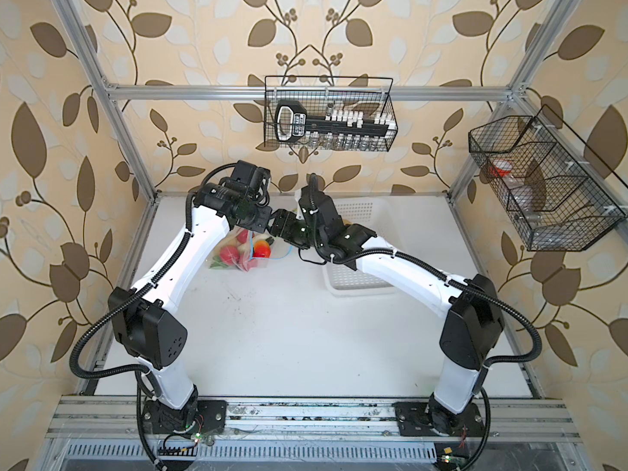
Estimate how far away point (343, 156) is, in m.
1.13
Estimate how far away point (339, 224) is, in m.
0.65
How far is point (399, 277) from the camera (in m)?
0.53
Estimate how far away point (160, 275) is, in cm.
47.3
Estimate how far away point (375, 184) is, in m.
1.23
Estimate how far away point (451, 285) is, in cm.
48.6
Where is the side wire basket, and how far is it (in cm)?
(533, 170), 82.0 cm
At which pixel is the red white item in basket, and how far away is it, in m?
(500, 168), 0.819 m
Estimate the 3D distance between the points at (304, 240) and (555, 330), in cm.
70.1
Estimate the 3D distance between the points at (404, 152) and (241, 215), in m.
0.77
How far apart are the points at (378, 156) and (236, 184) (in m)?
0.69
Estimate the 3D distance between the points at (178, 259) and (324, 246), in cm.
27.9
